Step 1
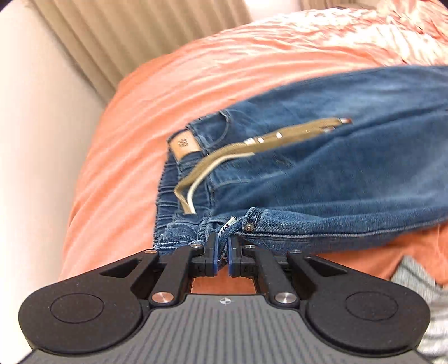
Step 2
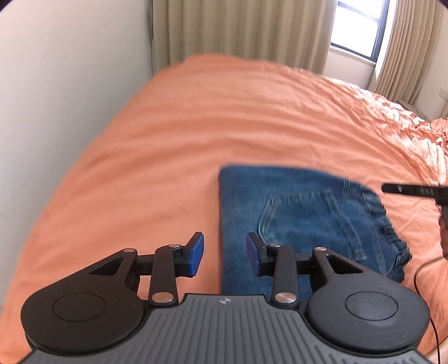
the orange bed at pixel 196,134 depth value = 43.0cm
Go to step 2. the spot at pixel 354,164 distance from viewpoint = 42.0cm
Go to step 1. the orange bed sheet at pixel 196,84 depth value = 53.8cm
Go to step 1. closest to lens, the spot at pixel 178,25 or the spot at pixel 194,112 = the spot at pixel 194,112
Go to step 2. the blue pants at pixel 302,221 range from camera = 24.0cm
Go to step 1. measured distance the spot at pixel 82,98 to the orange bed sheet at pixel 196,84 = 116.2cm
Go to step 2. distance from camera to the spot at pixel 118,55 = 91.7cm
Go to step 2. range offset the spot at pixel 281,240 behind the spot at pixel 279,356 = 18.1cm
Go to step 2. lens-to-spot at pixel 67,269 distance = 17.1cm
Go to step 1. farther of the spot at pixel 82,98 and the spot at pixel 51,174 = the spot at pixel 82,98
